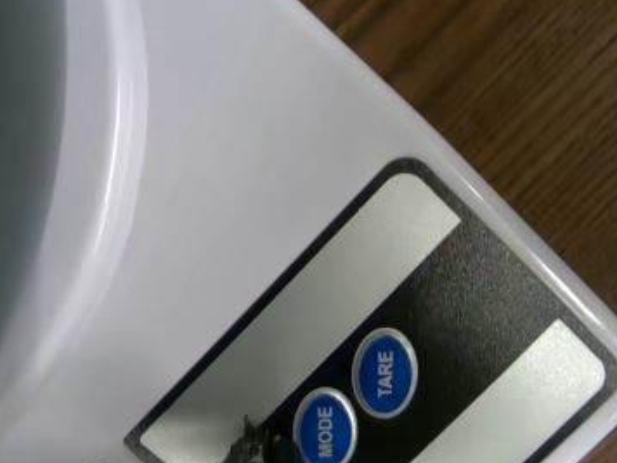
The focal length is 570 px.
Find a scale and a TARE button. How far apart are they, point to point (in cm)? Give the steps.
Scale: pixel (293, 278), depth ≈ 9.3 cm
TARE button: pixel (385, 363), depth ≈ 9.5 cm
Gap across the image ≈ 2.1 cm
Depth gap = 9.5 - 9.3 = 0.2 cm
Distance = √(gap across the image² + depth gap²) = √(2.1² + 0.2²) = 2.1 cm
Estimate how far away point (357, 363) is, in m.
0.095
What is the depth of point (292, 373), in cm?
9.5
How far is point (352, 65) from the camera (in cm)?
9.1
